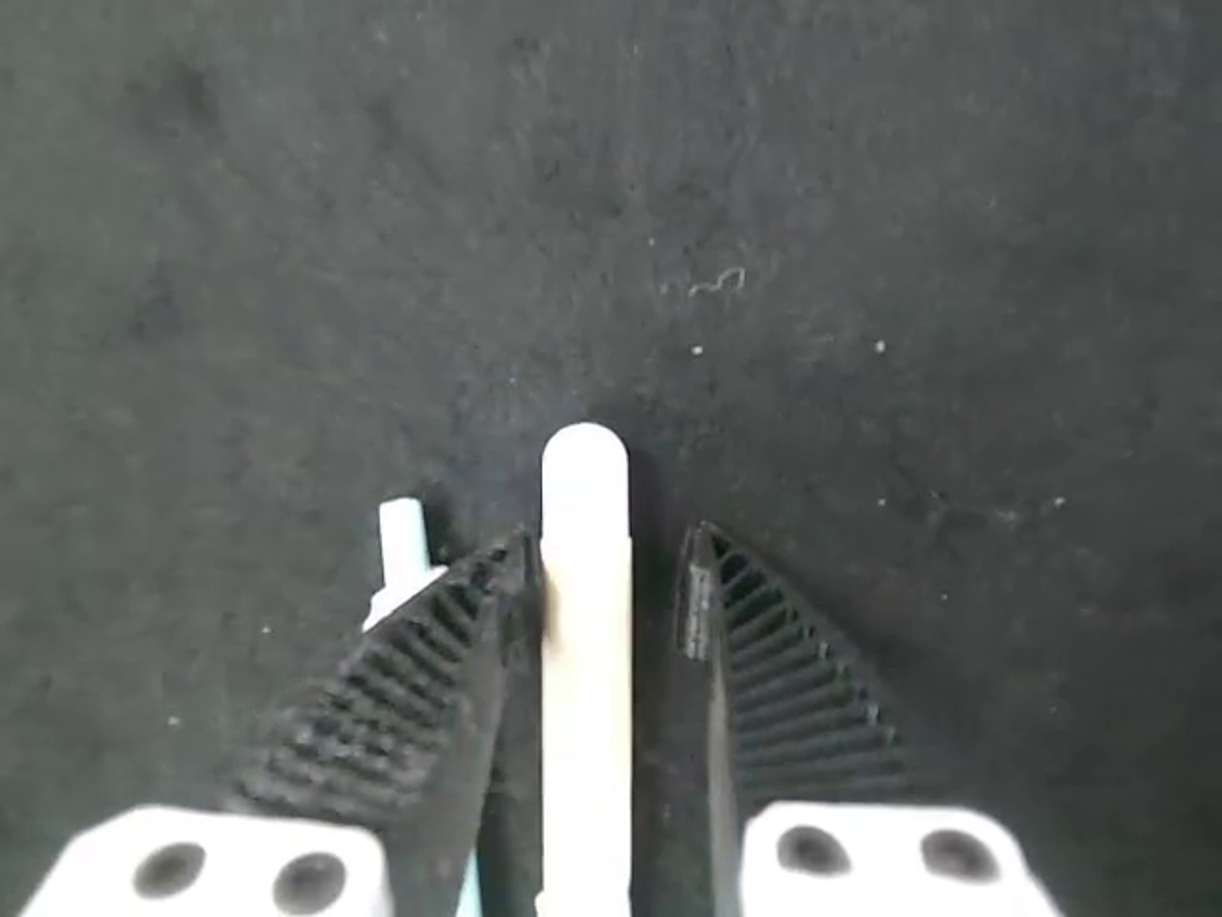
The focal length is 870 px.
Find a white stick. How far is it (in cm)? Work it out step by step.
Pixel: (587, 543)
Edge pixels: (543, 670), (631, 671)
Size in pixels = √((631 − 543)² + (671 − 670)²) = 88 px
Actual size ≈ 1.2 cm
Distance from the camera = focal length × actual size / size in pixels = 870 × 1.2 / 88 = 11.9 cm
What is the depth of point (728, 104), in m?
0.117
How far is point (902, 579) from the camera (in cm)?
12.2
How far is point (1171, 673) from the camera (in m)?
0.120
